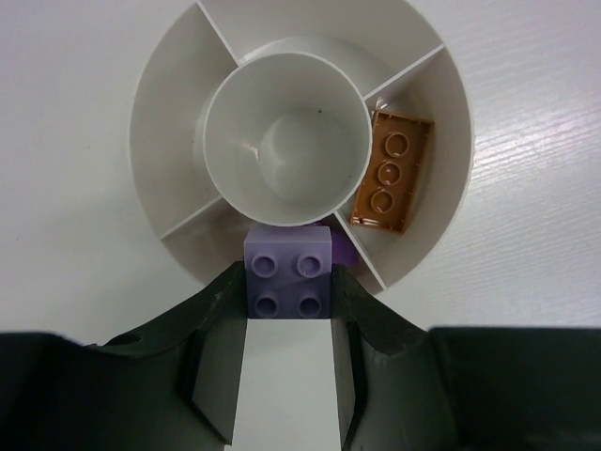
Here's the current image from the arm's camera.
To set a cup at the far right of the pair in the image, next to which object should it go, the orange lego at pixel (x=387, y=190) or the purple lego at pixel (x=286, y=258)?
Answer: the orange lego
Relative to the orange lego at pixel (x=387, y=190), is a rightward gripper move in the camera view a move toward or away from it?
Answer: toward
